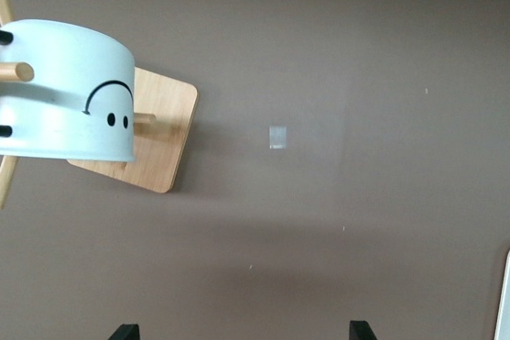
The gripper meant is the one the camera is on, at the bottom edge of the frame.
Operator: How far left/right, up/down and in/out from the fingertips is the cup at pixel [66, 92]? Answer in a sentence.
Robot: That's 120 millimeters to the left, 123 millimeters up and 72 millimeters forward.
